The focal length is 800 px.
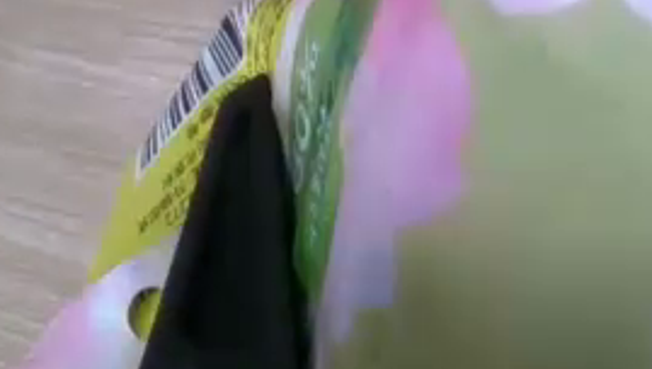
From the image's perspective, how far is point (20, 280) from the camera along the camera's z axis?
34.1cm

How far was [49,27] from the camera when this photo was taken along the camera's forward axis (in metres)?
0.366

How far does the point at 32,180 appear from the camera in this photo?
350mm

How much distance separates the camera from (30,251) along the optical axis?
34.3cm

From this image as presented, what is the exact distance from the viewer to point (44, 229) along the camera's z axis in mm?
343

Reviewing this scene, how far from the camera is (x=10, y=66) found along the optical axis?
14.45 inches
